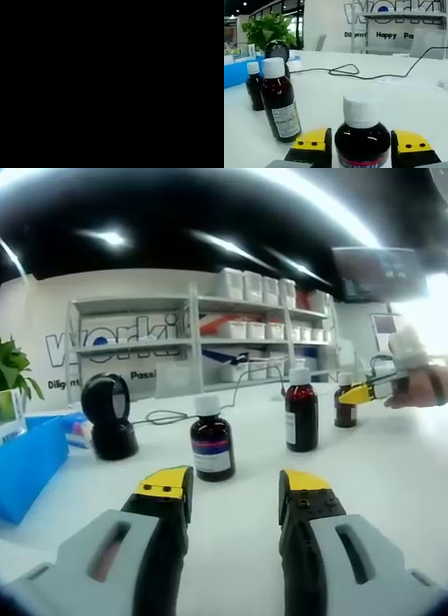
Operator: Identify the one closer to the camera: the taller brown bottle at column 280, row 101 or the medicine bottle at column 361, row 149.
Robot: medicine bottle
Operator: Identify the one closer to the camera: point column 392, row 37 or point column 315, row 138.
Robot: point column 315, row 138
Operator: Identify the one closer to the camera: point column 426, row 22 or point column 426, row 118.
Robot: point column 426, row 118
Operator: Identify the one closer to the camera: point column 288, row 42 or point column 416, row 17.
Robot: point column 288, row 42
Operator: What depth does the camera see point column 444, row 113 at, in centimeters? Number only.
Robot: 21.1
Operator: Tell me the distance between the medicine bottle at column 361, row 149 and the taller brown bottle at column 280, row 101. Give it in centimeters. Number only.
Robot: 12.0
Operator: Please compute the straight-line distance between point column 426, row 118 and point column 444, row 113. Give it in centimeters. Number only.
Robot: 4.7
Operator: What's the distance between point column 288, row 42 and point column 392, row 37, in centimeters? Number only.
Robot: 210.1
